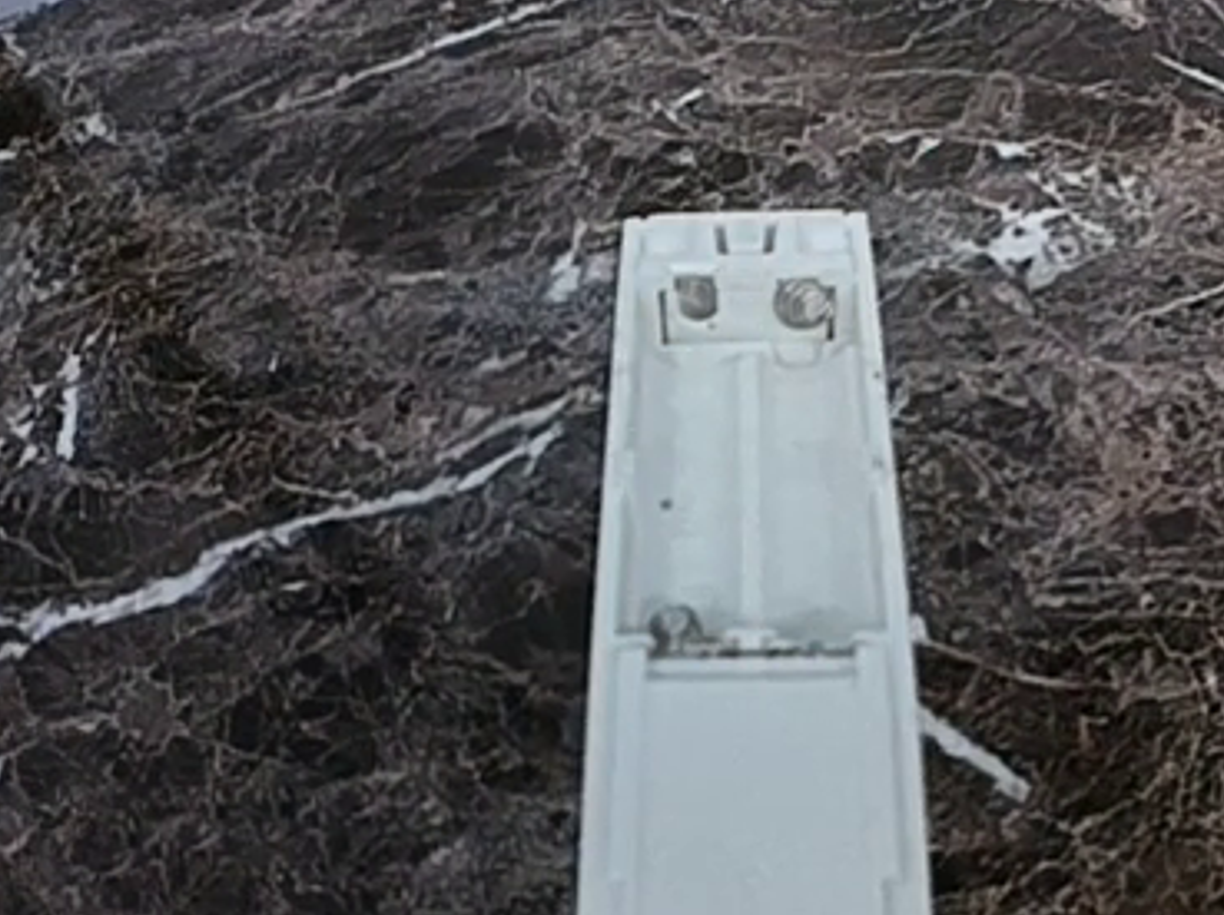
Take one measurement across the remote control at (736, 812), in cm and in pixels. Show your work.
Actual size: about 2.8 cm
Endpoints: (582, 812), (923, 812)
Size in pixels = 923 - 582 = 341 px
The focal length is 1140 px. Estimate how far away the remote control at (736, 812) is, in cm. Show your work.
Distance from the camera = focal length * actual size / size in pixels = 1140 * 2.8 / 341 = 9.4 cm
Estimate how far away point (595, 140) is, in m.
0.30
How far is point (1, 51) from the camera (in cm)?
38.1
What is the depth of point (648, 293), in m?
0.12
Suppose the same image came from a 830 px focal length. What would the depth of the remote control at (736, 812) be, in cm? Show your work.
Distance from the camera = focal length * actual size / size in pixels = 830 * 2.8 / 341 = 6.8 cm
